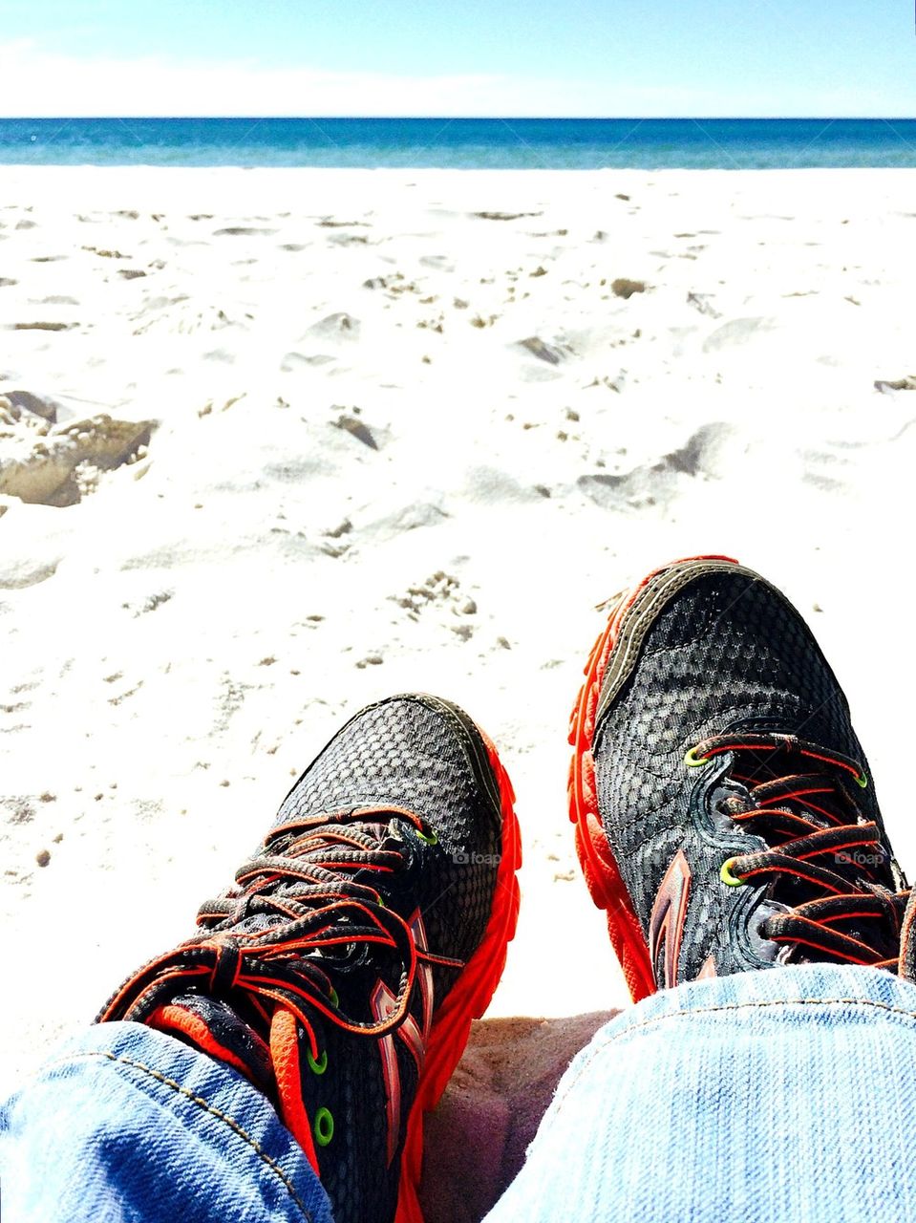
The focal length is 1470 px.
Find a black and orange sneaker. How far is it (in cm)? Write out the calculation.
Location: (724, 787)
Edge pixels: (662, 568), (776, 964)
Apparent size = √((776 − 662)² + (964 − 568)²) = 412 px
Real size ≈ 17.0 cm
Depth = focal length × real size / apparent size = 1470 × 17.0 / 412 = 60.7 cm
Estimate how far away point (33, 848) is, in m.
0.634
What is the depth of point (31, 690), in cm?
71.8
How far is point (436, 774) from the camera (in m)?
0.626
